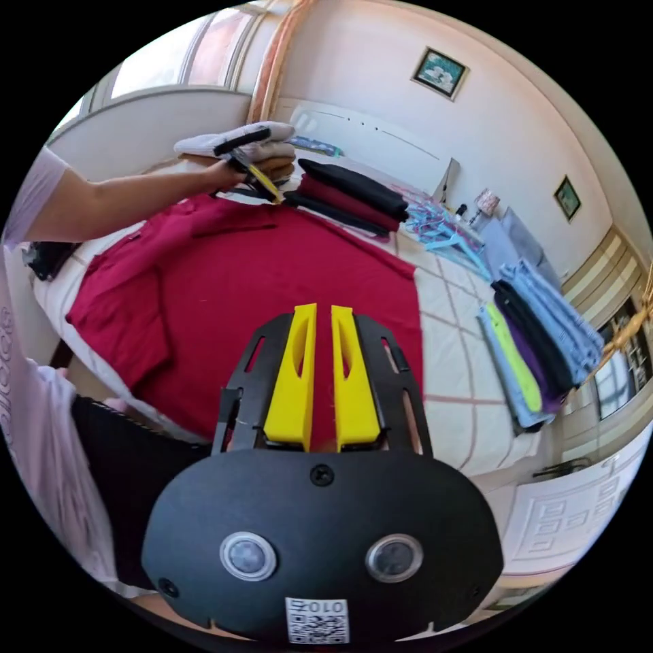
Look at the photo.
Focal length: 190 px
> Is the distance from the camera to the spot at (x=460, y=280) greater than the distance to the spot at (x=368, y=432)? Reply YES or NO.
YES.
> What's the distance from my viewpoint to the spot at (x=300, y=194) (mm)?
About 490 mm.
> Verify: the spot at (x=466, y=364) has smaller depth from the camera than the spot at (x=420, y=380). Reply YES or NO.
NO.
> Which is the closer of the two, the spot at (x=400, y=204) or the spot at (x=443, y=260)?
The spot at (x=400, y=204).
> How far is the spot at (x=460, y=280) away from the spot at (x=420, y=380) (mm)?
About 521 mm.
